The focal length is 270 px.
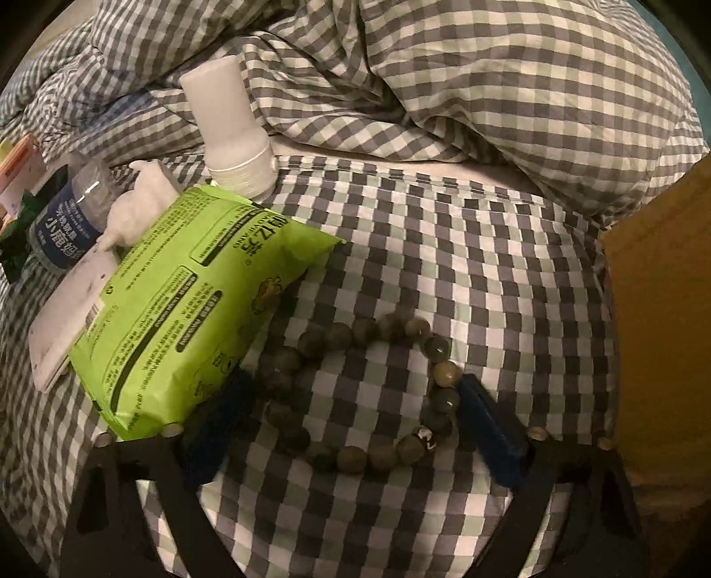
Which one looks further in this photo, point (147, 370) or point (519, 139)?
point (519, 139)

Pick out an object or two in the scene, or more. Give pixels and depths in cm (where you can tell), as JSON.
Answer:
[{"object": "bunched checked duvet", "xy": [489, 89], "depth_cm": 10.8}, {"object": "white bottle", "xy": [231, 134], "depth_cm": 12.0}, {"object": "cardboard box", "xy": [662, 311]}, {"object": "wipes pack", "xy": [196, 311], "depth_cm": 9.1}, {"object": "dark bead bracelet", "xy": [365, 391]}]

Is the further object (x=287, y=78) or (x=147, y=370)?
(x=287, y=78)

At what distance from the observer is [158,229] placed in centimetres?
10.9

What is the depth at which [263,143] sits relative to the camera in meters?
0.14

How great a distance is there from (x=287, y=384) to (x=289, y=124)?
0.605 ft

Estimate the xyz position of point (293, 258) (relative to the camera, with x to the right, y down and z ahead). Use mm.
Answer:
(-27, -17, 115)

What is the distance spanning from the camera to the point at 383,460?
0.303 ft

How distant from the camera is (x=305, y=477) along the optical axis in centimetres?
9.0

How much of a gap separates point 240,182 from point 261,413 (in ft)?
0.41

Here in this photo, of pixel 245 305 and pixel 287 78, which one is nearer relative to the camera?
pixel 245 305

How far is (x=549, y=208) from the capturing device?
0.484 feet

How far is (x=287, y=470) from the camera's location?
0.297 feet

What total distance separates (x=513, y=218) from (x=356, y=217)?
10.1cm

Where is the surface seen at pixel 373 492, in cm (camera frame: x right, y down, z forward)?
(0.7, 7.6, 8.8)

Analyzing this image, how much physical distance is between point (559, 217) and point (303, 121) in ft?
0.65

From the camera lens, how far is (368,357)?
116 mm

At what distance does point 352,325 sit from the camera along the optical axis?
0.12 meters
